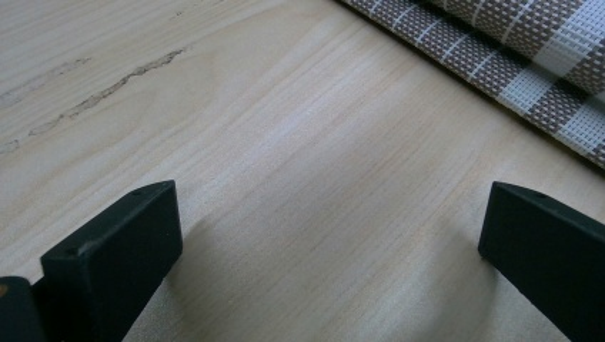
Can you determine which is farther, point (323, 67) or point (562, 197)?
point (323, 67)

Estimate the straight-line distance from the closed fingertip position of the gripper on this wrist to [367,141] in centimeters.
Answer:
2.3

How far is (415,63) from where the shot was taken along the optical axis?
0.132 metres

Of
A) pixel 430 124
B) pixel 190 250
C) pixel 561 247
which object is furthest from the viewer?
pixel 430 124

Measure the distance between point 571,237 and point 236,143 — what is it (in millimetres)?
97

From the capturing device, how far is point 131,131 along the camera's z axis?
4.58 inches

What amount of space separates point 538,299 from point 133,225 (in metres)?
0.090

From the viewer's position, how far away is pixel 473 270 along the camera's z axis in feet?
0.308

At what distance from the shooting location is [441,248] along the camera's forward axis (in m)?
0.097

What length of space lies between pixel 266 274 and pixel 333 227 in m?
0.025

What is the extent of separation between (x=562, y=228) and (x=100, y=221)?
9.4cm

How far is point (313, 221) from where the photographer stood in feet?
0.331

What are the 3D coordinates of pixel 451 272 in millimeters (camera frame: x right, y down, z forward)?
(45, 31, 94)

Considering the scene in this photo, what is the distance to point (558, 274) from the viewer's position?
6.4 cm

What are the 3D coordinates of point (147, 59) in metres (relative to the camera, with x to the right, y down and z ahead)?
(-0.067, -0.049, 0.133)

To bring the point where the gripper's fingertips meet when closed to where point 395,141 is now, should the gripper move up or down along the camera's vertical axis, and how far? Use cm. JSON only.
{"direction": "up", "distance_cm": 1.8}

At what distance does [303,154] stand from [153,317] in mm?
69

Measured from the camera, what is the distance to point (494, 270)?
3.69 inches

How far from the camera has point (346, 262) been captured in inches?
3.74

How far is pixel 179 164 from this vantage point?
0.362 feet

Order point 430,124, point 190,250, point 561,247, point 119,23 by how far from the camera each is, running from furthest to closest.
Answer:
point 119,23
point 430,124
point 190,250
point 561,247

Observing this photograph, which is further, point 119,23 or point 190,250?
point 119,23

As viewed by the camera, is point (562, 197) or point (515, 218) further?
point (562, 197)

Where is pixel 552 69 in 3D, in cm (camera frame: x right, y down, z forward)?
(8.5, -3.5, 10.5)

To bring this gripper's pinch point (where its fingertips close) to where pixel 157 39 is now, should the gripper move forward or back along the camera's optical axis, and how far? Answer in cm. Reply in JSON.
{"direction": "forward", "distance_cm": 2.5}

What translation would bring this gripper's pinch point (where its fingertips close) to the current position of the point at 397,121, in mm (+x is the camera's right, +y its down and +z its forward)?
(27, -26, 5)

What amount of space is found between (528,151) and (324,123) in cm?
7.5
